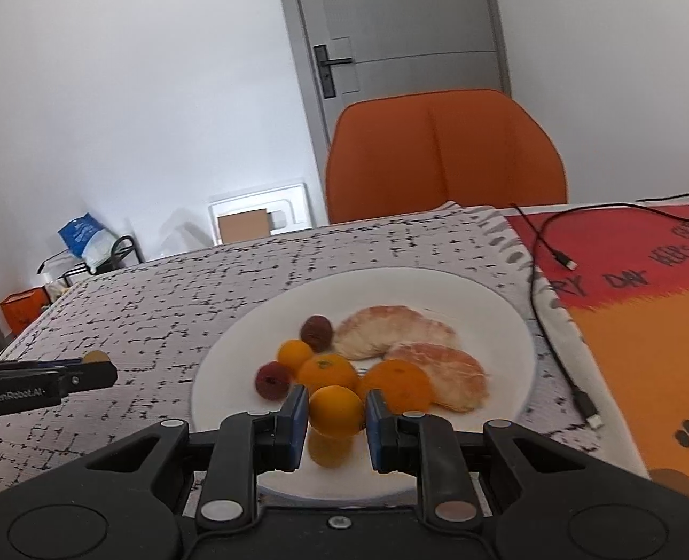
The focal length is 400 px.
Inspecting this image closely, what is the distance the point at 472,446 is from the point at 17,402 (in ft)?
0.670

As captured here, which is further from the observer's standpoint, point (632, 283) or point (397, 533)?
point (632, 283)

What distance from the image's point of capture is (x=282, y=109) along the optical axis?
5.115 ft

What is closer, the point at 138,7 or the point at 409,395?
the point at 409,395

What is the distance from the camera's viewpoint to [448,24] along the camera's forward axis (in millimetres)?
1352

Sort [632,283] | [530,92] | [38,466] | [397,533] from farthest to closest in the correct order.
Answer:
[530,92] > [632,283] > [38,466] > [397,533]

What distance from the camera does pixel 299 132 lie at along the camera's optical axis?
160.4cm

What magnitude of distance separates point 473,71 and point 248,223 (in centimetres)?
117.7

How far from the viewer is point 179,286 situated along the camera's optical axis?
0.451m

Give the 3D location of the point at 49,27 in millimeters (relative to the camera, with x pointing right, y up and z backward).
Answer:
(-1490, 1323, -1294)

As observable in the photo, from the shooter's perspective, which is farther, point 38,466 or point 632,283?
point 632,283

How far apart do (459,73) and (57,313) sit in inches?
62.80

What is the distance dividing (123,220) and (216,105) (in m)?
0.764

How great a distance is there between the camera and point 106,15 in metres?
1.314

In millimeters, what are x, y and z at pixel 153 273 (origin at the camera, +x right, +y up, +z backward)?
(-269, 12, -517)

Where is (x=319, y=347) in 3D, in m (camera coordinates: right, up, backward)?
(-0.017, -0.047, -0.276)

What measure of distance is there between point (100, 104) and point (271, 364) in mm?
1933

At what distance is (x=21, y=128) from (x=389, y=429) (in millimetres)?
2453

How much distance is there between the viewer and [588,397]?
19.0 centimetres

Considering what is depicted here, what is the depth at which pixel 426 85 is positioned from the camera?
1.474 m

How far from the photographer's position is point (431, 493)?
60 mm

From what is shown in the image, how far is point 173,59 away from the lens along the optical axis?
4.749ft

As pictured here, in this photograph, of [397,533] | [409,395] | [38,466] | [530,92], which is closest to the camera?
[397,533]
